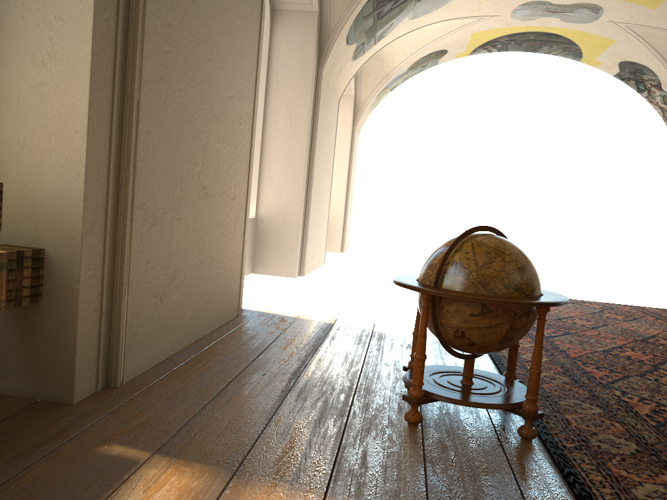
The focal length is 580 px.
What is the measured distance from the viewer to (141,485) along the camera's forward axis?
9.48 ft

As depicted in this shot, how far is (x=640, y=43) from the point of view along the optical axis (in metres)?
16.7

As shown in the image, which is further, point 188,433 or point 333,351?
point 333,351

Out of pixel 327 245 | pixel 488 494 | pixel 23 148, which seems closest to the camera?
pixel 488 494

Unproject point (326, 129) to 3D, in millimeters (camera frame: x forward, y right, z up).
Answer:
(13188, -156, 3023)

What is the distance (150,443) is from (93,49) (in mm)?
2485

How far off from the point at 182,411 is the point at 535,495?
228cm

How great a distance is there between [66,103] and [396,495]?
312 centimetres

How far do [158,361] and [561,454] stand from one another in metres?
3.27

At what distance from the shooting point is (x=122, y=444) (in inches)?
131

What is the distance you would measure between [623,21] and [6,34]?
16.5 metres

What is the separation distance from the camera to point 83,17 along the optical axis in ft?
12.0

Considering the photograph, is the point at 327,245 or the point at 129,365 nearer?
the point at 129,365

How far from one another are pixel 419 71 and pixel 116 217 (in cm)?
1805

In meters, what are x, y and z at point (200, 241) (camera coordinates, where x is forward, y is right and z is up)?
(5.74, -1.32, 0.20)

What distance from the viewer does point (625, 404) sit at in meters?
4.95

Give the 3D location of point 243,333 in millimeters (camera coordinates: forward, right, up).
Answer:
(6393, -999, -799)

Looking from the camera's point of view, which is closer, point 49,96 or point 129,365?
point 49,96

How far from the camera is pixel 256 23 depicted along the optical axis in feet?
22.6

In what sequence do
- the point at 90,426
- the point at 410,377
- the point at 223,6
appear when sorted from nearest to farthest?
the point at 90,426 < the point at 410,377 < the point at 223,6

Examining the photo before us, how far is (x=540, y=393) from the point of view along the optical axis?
16.6ft

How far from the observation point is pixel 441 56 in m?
19.6

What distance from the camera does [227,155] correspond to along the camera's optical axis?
6.30 m
